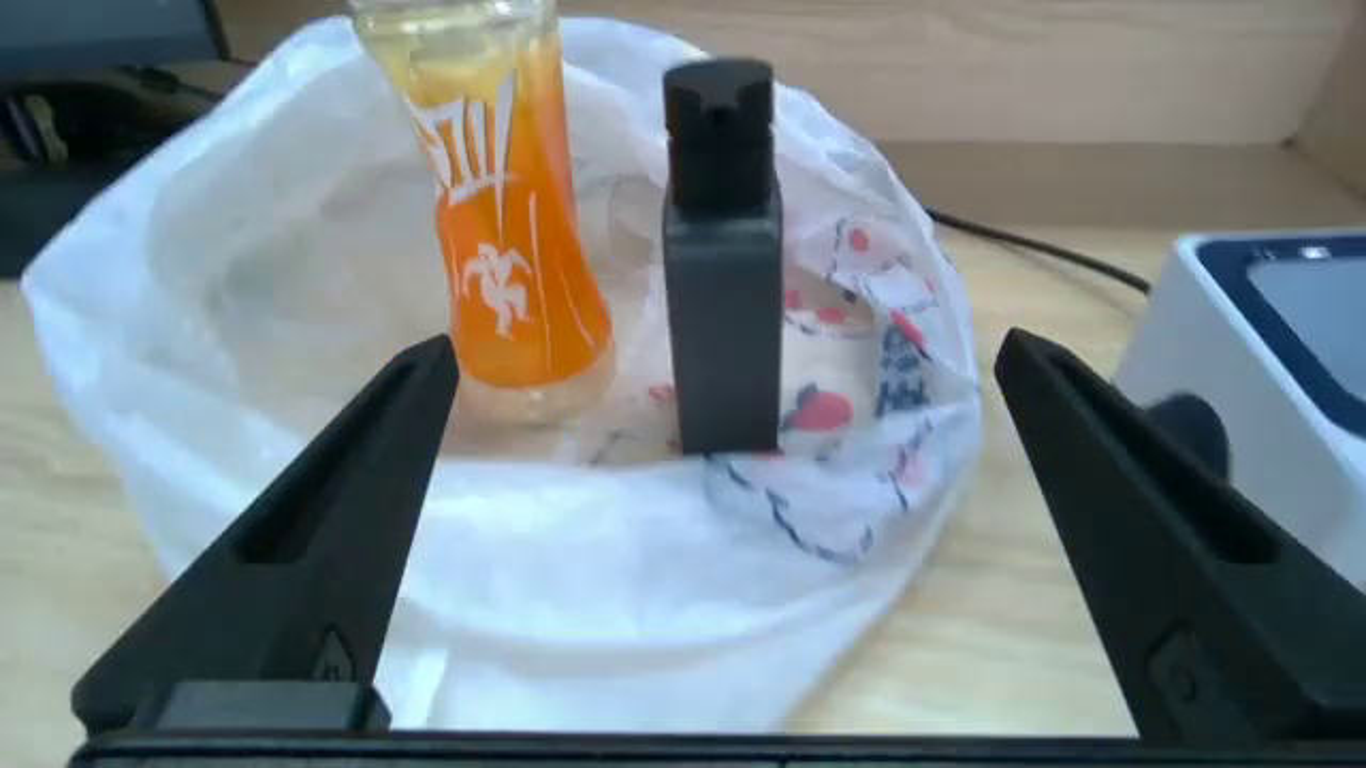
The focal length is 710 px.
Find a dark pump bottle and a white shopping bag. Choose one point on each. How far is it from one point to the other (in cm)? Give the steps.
Dark pump bottle: at (722, 299), depth: about 21.0 cm
White shopping bag: at (193, 340), depth: about 19.2 cm
Offset across the image: about 14.7 cm
Depth offset = 21.0 - 19.2 = 1.8 cm
Distance = sqrt(offset across the image^2 + depth offset^2) = sqrt(14.7^2 + 1.8^2) = 14.8 cm
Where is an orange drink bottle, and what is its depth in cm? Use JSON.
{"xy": [502, 278], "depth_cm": 25.1}
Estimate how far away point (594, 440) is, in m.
0.28
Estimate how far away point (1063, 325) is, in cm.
32.4
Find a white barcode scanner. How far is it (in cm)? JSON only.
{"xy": [1281, 321], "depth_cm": 20.7}
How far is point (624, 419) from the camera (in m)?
0.29
